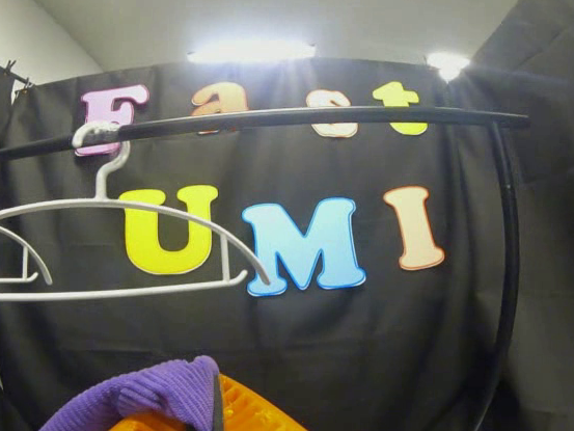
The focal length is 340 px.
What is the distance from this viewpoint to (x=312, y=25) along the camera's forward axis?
2.42 metres

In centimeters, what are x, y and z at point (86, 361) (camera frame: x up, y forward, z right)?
(-51.4, 78.1, -57.8)

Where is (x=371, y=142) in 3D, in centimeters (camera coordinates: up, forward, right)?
(28.1, 111.5, 30.2)

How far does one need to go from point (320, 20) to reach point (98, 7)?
1797mm

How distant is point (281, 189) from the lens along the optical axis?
1.03 meters

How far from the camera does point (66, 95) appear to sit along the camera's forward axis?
1012 mm

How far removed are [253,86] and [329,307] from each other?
896mm

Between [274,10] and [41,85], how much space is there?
1.97 meters

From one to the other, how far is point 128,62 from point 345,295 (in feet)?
9.97

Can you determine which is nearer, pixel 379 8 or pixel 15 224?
pixel 15 224

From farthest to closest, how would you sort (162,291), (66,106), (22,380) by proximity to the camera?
(66,106) → (22,380) → (162,291)

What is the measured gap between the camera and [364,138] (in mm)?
1119

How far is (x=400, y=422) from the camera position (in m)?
0.87

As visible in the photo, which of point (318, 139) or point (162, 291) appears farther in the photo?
point (318, 139)

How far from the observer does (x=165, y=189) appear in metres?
0.99

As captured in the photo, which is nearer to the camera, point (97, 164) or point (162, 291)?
point (162, 291)

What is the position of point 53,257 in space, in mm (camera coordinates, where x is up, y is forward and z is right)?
(-151, 851, -726)

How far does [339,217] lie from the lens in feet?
3.34

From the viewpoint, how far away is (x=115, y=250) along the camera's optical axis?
904 mm

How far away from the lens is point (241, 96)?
3.678ft

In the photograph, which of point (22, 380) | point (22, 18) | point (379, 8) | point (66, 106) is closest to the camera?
point (22, 380)

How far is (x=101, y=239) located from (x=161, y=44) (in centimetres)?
243.5

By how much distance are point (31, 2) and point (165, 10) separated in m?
1.09
